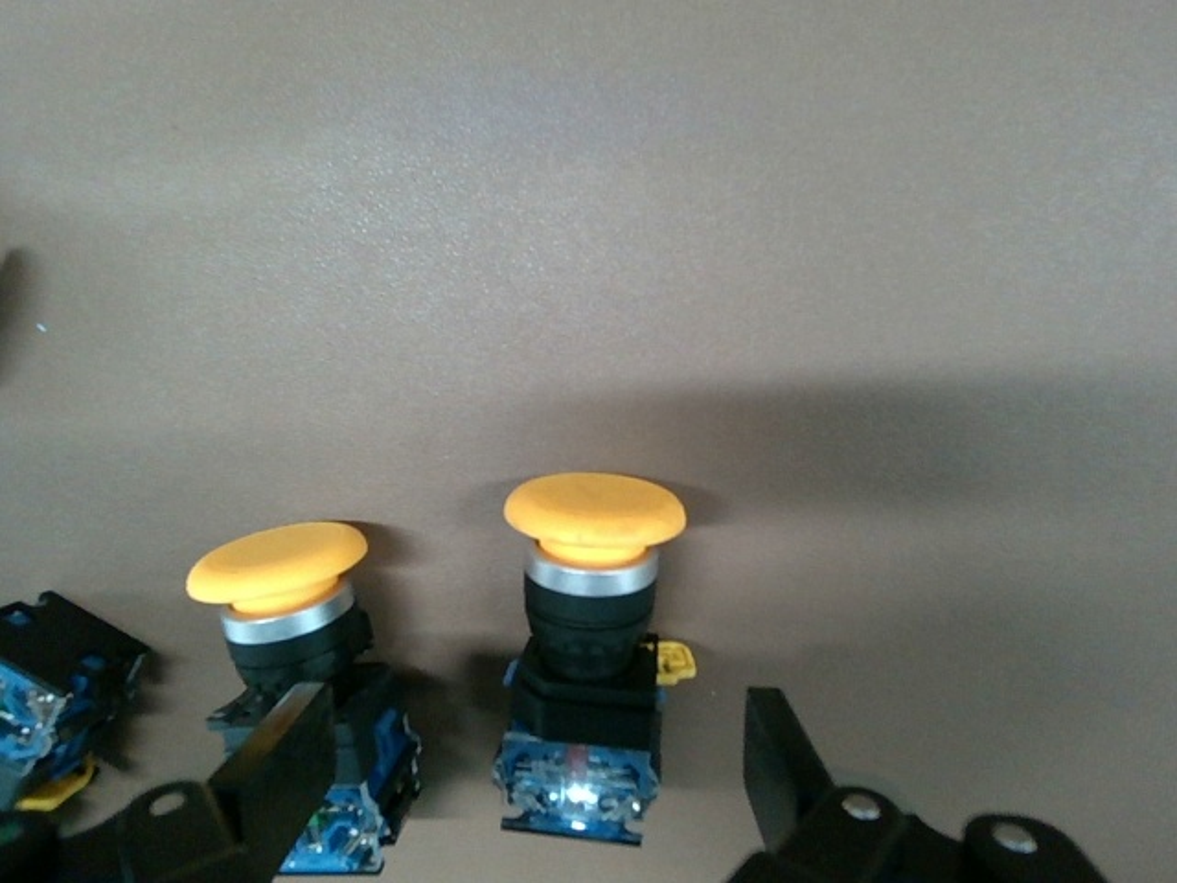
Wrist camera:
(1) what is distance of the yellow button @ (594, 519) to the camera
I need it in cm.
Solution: 14.9
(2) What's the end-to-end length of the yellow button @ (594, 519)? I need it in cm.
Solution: 3.8
